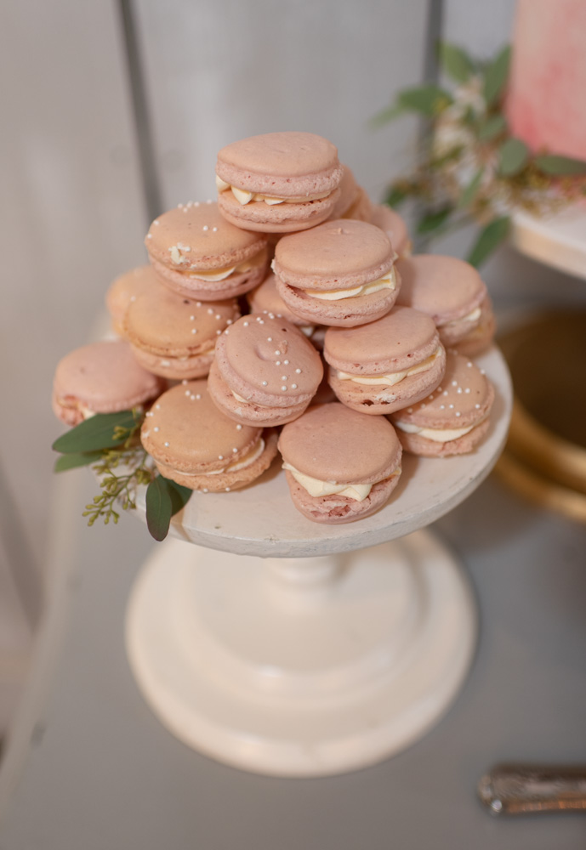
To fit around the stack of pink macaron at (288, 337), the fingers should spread 13.4 cm.
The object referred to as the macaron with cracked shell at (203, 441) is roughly 4.7 cm long.
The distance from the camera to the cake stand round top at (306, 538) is 32.8 cm.
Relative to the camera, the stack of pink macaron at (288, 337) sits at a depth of 33.5 cm.
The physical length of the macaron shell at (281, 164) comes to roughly 4.2 cm.
